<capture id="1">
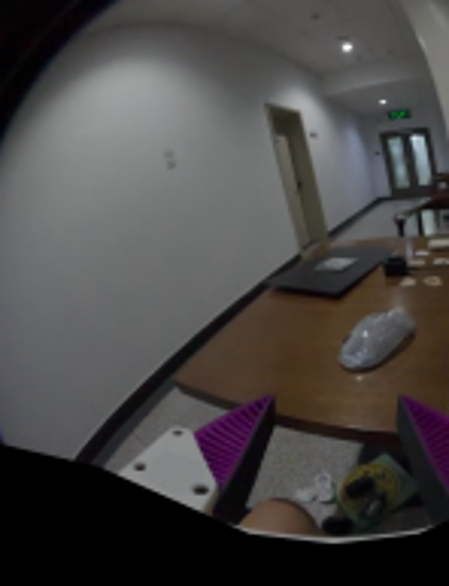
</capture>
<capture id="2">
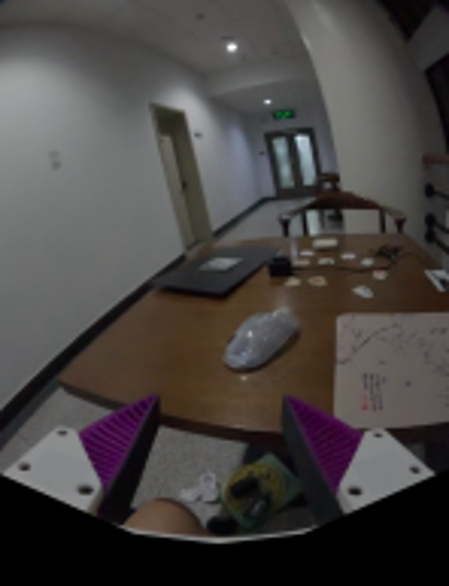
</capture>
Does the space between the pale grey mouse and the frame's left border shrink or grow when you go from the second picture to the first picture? grow
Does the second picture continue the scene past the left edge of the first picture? no
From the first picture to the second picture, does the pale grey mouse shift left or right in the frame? left
